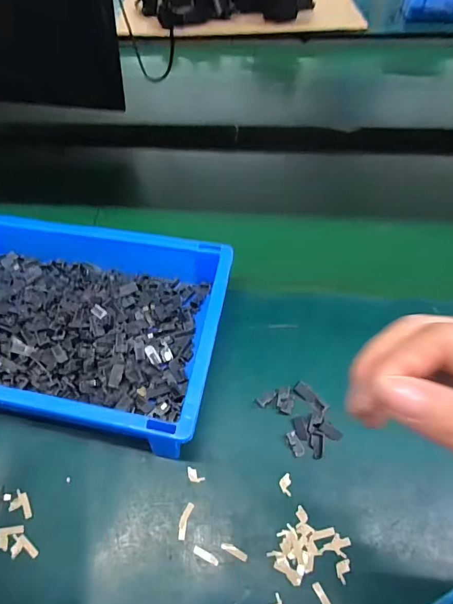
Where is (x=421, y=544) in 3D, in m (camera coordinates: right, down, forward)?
(0.155, 0.196, 0.317)

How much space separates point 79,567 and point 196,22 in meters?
0.99

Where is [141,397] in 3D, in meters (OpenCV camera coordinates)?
(-0.079, 0.090, 0.355)

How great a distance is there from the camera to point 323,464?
0.35 m

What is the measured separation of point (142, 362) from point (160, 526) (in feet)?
0.48

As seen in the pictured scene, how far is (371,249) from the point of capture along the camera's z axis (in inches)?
24.64

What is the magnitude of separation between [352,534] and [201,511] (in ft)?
0.41

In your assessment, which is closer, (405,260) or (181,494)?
(181,494)

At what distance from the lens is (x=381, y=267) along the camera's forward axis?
608mm

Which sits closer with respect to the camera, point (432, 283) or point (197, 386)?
point (197, 386)

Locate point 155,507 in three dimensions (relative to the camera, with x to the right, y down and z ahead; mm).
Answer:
(-62, 179, 325)

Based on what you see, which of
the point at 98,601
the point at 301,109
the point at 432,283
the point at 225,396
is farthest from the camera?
the point at 301,109

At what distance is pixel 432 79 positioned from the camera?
87.9cm

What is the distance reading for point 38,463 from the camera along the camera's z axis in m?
0.34

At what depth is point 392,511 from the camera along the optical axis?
0.33m

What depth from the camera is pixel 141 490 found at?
1.089ft

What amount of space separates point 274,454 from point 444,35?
1.00m

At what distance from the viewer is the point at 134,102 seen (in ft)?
3.04

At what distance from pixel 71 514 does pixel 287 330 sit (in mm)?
270

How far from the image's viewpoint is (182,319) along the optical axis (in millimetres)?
413

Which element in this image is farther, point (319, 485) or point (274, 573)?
point (319, 485)

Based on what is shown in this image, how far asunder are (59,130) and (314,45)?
1.801ft

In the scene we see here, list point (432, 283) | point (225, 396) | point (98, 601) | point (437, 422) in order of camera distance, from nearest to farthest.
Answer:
1. point (437, 422)
2. point (98, 601)
3. point (225, 396)
4. point (432, 283)
